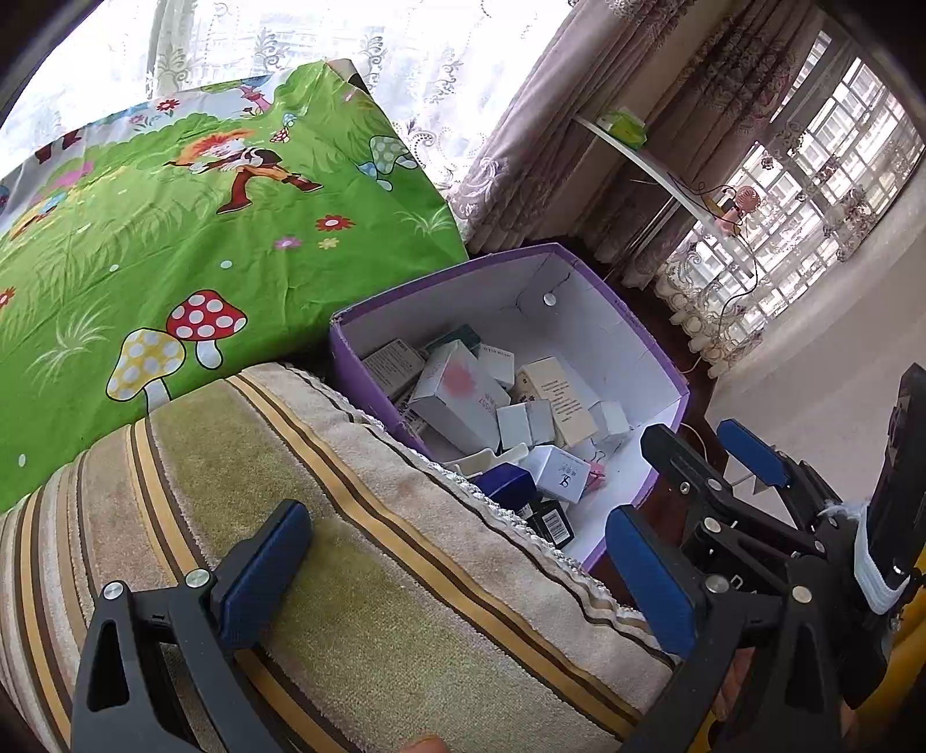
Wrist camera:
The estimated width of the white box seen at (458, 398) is 8.6 cm.
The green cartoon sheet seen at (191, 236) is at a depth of 22.5 cm.
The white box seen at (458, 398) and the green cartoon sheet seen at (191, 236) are 28.4 cm apart.
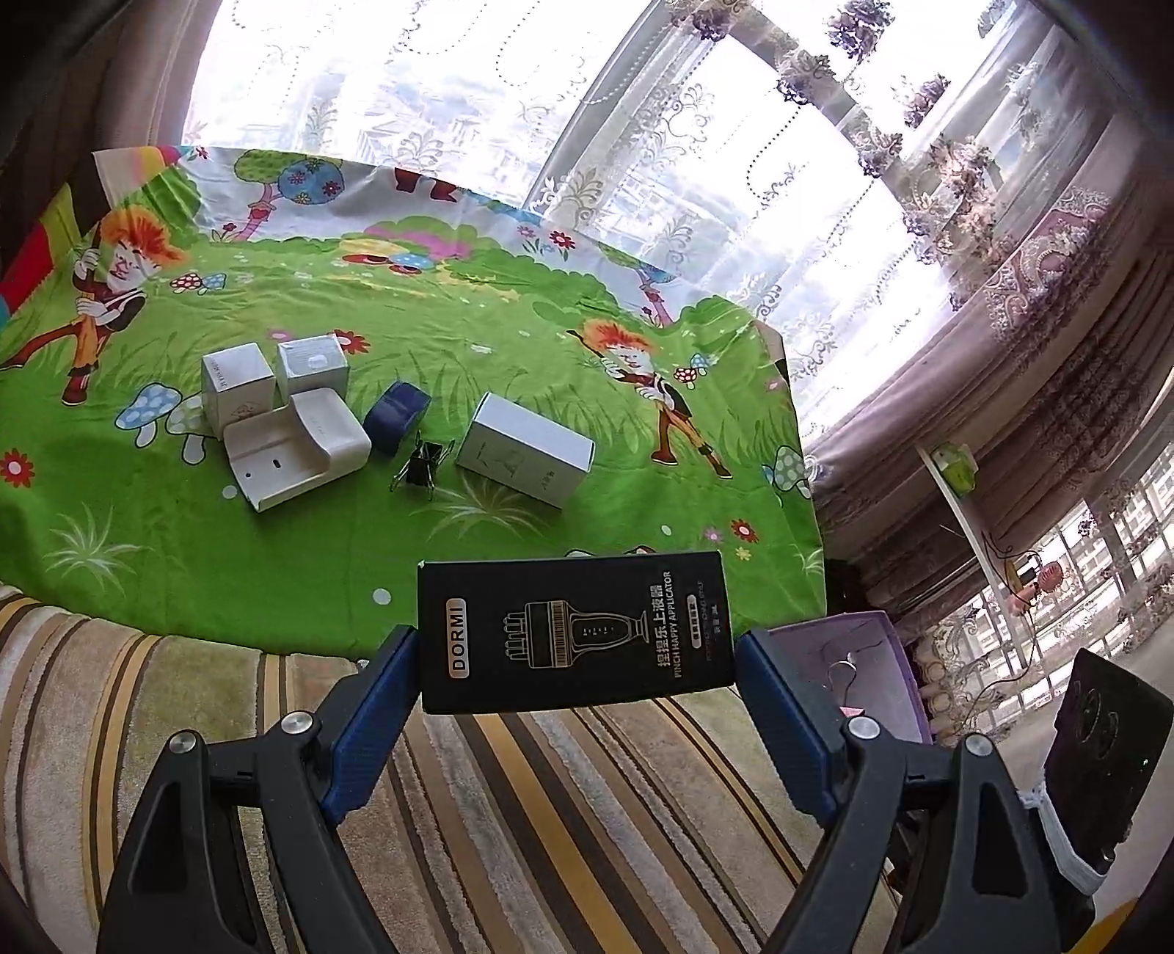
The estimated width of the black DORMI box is 3.7 cm.
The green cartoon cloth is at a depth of 44.3 cm.
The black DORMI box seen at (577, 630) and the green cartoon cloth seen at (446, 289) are 45.5 cm apart.
